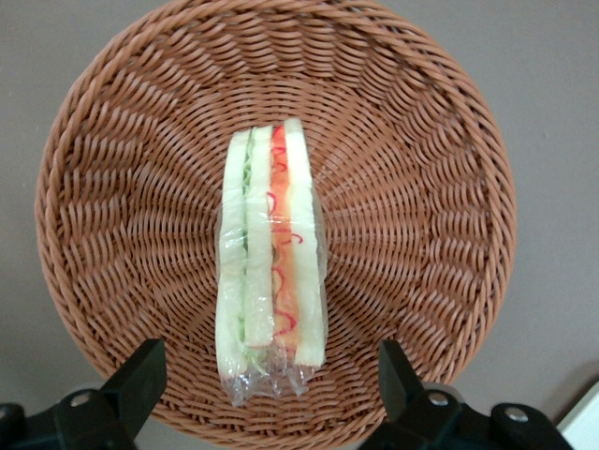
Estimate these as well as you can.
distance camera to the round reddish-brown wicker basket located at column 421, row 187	0.26 m
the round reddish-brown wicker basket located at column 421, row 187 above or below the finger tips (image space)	above
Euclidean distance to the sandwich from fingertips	0.04 m
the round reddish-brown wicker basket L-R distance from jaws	right by 0.10 m
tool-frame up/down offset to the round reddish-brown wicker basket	up by 0.07 m
